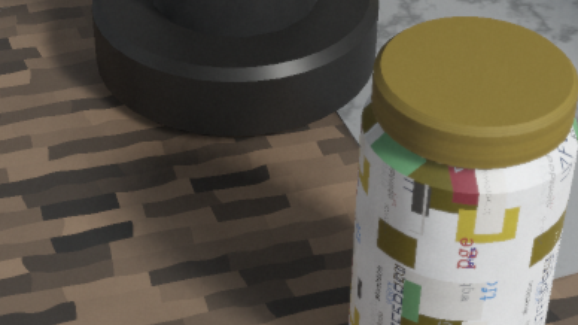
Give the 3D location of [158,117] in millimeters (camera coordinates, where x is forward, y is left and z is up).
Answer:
(544, 53, 19)

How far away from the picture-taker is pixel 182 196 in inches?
20.42

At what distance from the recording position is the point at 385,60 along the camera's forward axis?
0.384m

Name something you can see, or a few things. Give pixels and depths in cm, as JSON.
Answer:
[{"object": "jar", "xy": [459, 210], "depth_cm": 37.4}]

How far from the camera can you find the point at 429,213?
37.7 cm

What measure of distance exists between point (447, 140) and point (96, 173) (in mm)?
205

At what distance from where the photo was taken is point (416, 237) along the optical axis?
1.265 ft

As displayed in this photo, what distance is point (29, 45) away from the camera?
0.598 m

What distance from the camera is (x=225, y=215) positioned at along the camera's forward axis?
510mm

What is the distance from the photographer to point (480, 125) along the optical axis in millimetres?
360

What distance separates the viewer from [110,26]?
546 mm

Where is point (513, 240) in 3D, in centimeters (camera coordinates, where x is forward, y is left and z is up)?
(38.3, -6.4, -2.2)
